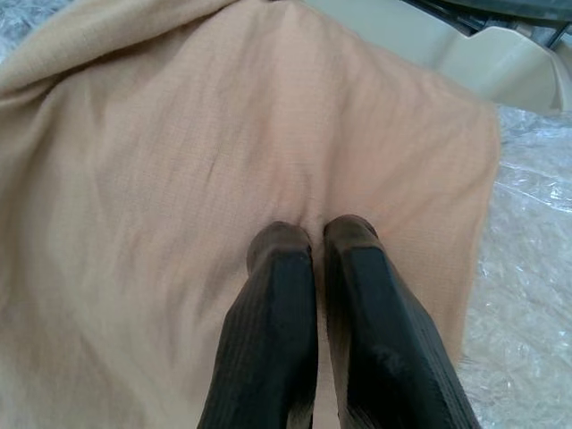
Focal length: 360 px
the spot at (x=167, y=244) depth: 10.6 centimeters.
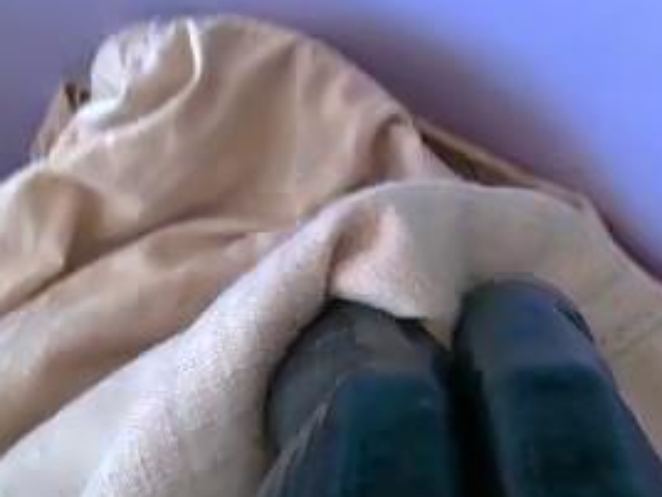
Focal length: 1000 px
the spot at (x=369, y=456) depth: 6.5 centimeters.
